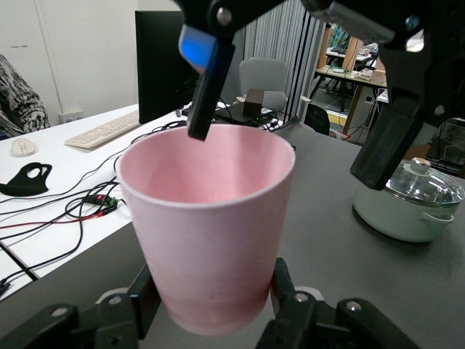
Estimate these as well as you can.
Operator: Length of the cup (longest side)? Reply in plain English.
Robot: Probably 3.8 in.
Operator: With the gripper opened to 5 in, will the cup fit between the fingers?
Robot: Yes
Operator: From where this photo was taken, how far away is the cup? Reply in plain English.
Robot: Maybe 3.3 in.
